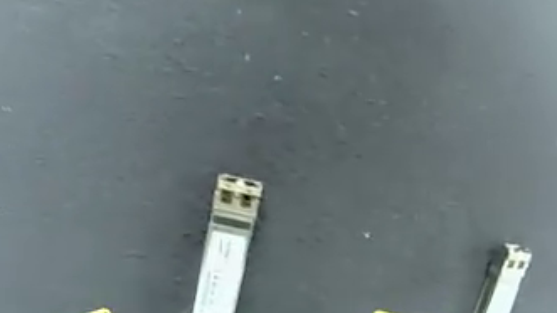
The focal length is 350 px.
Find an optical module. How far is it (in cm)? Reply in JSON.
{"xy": [224, 258], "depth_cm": 11.4}
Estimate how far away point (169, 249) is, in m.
0.12
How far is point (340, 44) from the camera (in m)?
0.11
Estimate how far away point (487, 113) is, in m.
0.11
